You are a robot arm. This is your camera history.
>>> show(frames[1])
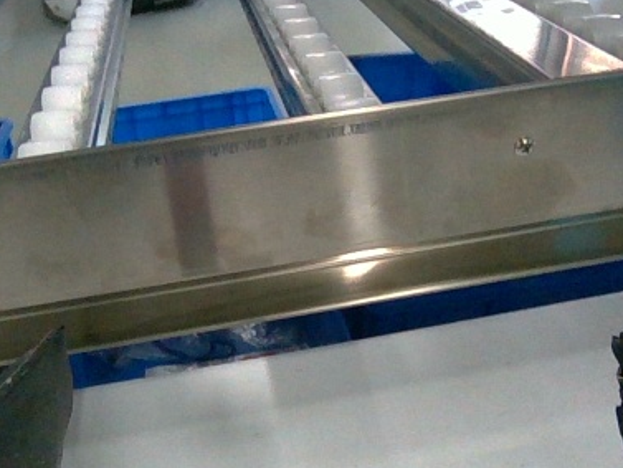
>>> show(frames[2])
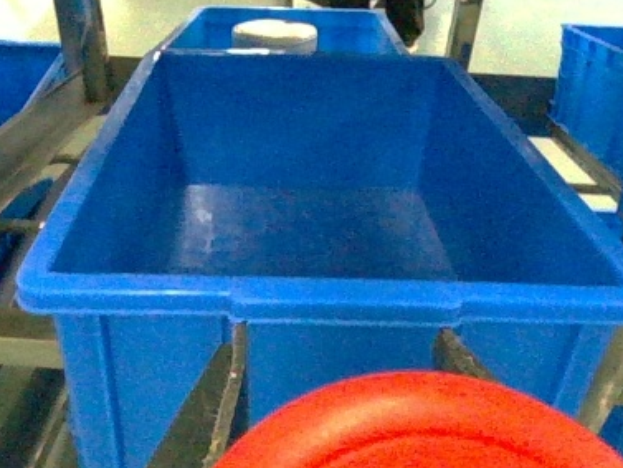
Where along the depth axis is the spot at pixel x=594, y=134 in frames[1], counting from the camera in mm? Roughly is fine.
276
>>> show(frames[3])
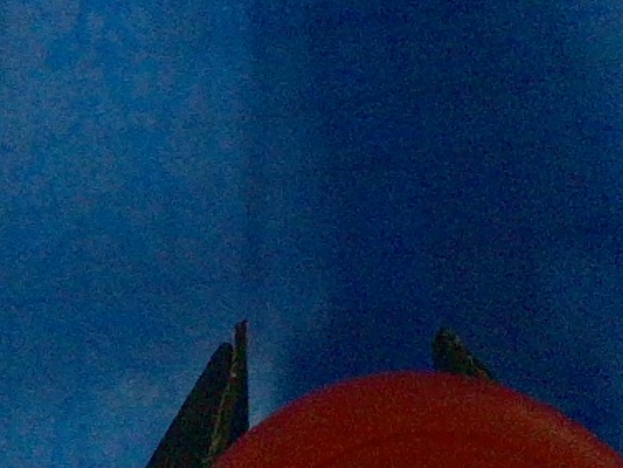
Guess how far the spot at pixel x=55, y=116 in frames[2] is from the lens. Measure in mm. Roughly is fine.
1034
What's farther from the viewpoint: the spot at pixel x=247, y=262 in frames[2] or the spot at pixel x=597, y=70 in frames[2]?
spot at pixel x=597, y=70 in frames[2]
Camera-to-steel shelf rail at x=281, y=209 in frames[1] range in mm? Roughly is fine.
264
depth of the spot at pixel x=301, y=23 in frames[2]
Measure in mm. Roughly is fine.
1135
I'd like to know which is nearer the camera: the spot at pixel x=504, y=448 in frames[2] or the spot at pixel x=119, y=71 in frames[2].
spot at pixel x=504, y=448 in frames[2]
